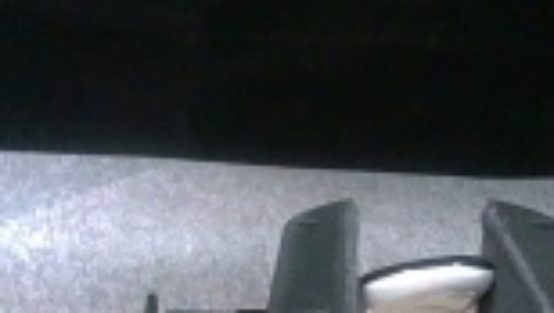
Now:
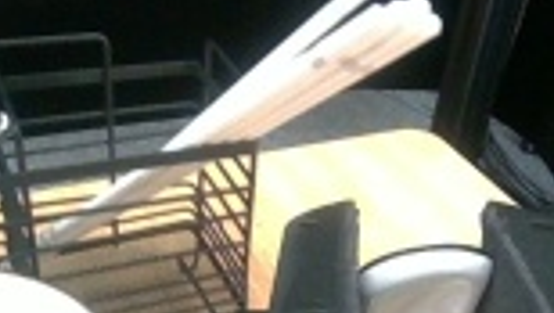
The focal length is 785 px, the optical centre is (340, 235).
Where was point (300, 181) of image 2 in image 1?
out of view
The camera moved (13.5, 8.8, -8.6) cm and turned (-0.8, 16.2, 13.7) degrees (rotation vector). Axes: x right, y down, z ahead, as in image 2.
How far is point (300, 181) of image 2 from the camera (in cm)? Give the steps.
In image 1: out of view, so can't triangulate
Depth by eye ≈ 55.1 cm
